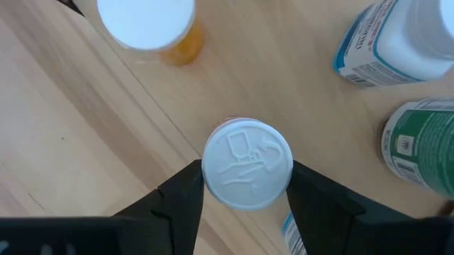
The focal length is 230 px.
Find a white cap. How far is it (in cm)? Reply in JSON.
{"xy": [246, 159], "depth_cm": 9.4}
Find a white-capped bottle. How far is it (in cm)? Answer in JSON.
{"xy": [396, 49], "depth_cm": 10.9}
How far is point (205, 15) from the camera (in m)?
0.170
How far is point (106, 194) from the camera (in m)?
0.232
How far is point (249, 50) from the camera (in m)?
0.172
